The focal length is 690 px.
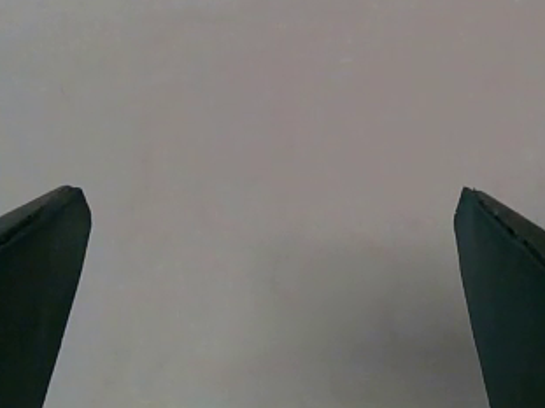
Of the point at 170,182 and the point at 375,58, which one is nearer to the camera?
the point at 375,58

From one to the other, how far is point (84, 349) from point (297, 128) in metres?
0.140

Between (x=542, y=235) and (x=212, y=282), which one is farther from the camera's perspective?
(x=212, y=282)

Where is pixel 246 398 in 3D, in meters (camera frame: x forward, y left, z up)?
(0.287, 0.010, -0.078)

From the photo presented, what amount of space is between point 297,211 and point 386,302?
1.93 inches

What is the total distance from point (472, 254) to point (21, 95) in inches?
9.87

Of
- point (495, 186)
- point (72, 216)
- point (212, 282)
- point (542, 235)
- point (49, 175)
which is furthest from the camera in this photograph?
point (49, 175)

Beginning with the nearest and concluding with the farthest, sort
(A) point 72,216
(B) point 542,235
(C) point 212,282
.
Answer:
(B) point 542,235, (A) point 72,216, (C) point 212,282

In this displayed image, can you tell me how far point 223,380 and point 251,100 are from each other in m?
0.116

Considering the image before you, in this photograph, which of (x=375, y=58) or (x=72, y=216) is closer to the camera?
(x=72, y=216)

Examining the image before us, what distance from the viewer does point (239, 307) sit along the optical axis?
11.28 inches

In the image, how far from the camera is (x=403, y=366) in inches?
10.28

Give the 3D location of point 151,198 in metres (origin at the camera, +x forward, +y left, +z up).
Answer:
(0.300, 0.052, 0.003)

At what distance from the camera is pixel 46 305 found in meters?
0.131

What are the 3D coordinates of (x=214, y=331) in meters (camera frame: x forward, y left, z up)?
(0.291, 0.024, -0.052)

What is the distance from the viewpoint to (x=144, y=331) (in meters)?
0.305

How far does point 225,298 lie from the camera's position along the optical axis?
28.9 centimetres

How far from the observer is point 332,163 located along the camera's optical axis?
0.876 ft

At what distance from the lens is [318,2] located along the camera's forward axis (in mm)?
265

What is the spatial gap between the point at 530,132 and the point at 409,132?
0.043m

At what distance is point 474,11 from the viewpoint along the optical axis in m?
0.242

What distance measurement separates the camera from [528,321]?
10.8 centimetres
